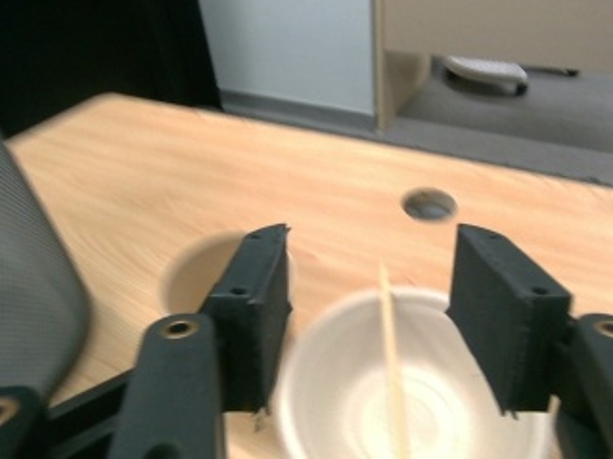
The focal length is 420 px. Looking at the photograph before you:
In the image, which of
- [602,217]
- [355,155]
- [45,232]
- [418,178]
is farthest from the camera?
[355,155]

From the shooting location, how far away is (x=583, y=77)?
1.796 m

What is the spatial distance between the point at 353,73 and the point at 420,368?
1470mm

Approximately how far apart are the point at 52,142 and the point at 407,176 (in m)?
0.477

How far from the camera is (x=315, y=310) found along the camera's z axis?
0.312 m

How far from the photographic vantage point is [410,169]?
434 millimetres

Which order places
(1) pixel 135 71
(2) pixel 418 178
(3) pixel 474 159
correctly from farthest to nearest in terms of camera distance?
(1) pixel 135 71, (3) pixel 474 159, (2) pixel 418 178

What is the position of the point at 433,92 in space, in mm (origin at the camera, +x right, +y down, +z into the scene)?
(577, -619, 1842)

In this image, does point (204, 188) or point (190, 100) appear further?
point (190, 100)

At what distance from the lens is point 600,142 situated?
1.411 m

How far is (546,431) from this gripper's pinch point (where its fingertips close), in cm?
14.6

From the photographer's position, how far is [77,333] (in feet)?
0.999

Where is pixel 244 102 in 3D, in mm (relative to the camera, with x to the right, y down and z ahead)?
(-279, -578, 1913)

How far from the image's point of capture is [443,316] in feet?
0.824

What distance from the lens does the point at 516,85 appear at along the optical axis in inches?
67.59

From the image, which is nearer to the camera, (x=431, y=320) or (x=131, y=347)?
(x=431, y=320)

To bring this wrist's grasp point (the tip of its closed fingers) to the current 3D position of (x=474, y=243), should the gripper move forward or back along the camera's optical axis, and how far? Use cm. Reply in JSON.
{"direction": "back", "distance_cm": 2.5}

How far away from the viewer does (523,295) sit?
0.068m

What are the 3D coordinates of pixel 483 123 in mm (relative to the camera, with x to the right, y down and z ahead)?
(702, -421, 1598)

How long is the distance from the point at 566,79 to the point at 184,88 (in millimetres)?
1657

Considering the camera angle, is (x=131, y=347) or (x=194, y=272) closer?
(x=194, y=272)

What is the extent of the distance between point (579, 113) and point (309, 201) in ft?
5.376

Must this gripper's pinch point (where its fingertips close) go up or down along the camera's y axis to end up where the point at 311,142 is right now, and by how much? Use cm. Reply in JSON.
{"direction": "up", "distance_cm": 11.1}

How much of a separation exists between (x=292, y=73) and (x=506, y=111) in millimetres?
891

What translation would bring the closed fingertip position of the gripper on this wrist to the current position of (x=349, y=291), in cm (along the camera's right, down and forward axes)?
(1.7, 4.2, 21.1)

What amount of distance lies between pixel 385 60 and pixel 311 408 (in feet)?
4.913

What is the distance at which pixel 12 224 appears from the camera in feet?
0.857
